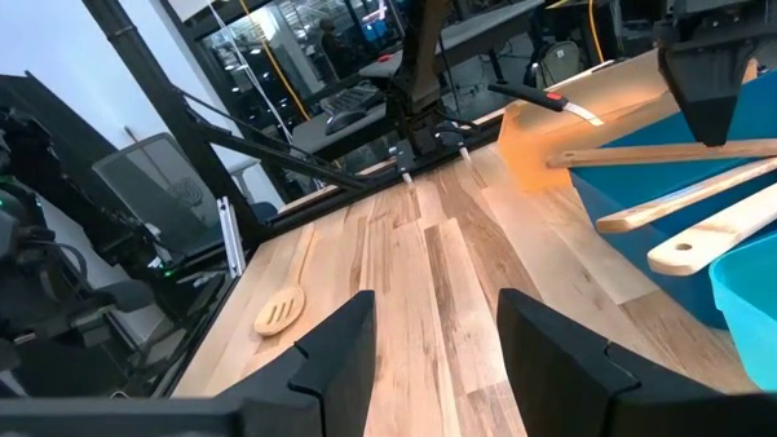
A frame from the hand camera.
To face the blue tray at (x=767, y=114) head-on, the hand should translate 12 inches right and 1 inch up.
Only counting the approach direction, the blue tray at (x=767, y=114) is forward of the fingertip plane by 12 inches.
